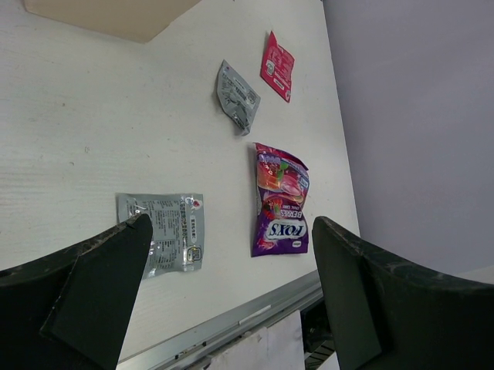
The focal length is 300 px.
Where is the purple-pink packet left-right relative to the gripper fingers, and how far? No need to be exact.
Should be 65 millimeters to the right.
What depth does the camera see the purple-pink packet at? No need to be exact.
About 470 millimeters from the camera.
